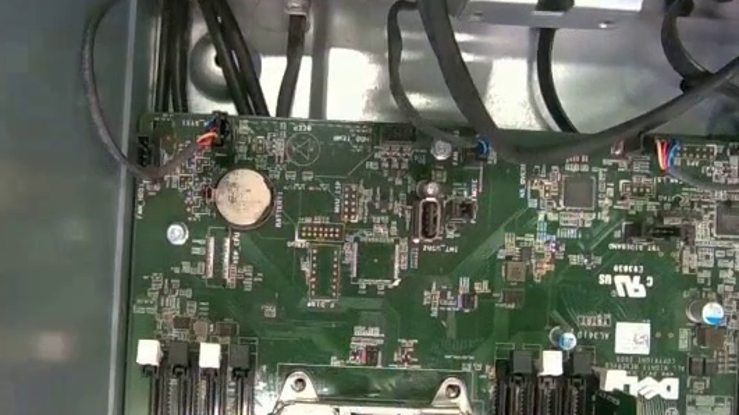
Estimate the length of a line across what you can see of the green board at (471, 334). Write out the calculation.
Actual size ≈ 22.8 cm
Edges: (129, 323), (737, 344)
Size in the image = √((737 - 129)² + (344 - 323)²) = 608 px
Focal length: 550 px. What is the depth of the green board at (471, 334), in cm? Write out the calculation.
Distance from the camera = focal length × actual size / size in the image = 550 × 22.8 / 608 = 20.6 cm
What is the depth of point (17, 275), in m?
0.134
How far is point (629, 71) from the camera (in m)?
0.221
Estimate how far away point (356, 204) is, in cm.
20.4
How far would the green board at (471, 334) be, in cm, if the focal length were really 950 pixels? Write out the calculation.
Distance from the camera = focal length × actual size / size in the image = 950 × 22.8 / 608 = 35.6 cm
